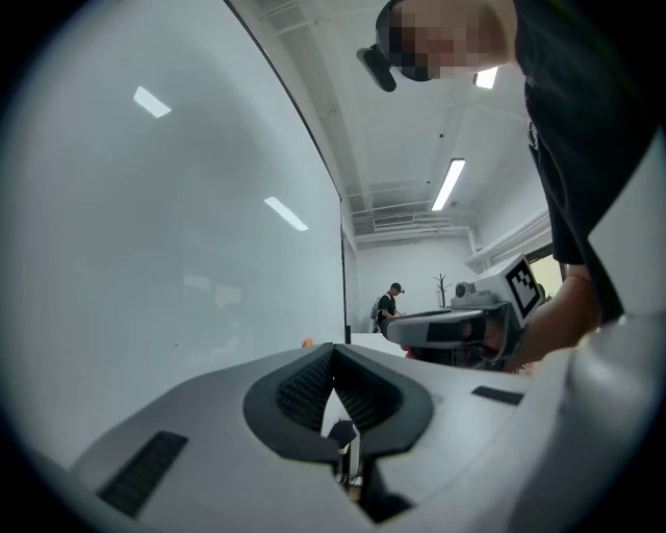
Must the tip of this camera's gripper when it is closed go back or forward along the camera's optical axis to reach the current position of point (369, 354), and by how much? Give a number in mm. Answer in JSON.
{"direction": "back", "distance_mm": 20}

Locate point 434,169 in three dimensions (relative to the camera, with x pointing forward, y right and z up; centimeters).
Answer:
(229.9, 184.2, 178.4)

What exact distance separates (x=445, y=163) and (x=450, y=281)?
8.836 feet

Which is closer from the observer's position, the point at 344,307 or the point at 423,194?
the point at 344,307

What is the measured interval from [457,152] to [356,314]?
3768 mm

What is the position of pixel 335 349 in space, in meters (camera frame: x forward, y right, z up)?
(0.100, 0.002, -0.057)

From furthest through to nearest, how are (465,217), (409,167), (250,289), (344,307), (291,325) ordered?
(465,217) → (409,167) → (344,307) → (291,325) → (250,289)

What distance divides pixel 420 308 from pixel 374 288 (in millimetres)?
1234

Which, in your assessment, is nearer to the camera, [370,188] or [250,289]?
[250,289]

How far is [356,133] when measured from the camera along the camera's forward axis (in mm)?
1857

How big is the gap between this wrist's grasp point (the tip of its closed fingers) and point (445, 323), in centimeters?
9.5

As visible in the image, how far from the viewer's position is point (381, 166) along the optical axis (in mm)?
2394

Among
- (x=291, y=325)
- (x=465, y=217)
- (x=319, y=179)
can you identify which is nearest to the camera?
(x=291, y=325)

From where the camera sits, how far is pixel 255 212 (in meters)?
0.195

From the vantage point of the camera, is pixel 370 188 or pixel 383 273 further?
pixel 383 273

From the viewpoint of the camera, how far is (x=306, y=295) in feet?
1.061

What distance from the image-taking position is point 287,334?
0.245m

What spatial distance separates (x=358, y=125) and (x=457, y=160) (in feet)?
4.604

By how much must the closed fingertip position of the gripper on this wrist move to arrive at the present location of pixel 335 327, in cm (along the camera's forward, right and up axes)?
(37.5, -0.1, -14.2)

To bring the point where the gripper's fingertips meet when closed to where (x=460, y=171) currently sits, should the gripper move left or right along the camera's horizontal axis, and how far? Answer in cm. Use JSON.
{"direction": "right", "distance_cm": 175.0}

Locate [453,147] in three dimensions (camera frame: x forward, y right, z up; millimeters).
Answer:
(1786, 1926, 1926)

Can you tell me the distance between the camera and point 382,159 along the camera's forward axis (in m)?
2.277

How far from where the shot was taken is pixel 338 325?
0.519 metres

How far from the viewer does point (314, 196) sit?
0.407 m

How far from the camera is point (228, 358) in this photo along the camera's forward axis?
135 millimetres

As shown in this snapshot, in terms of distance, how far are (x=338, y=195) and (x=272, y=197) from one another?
52.8cm

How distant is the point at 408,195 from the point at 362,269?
203.2 cm
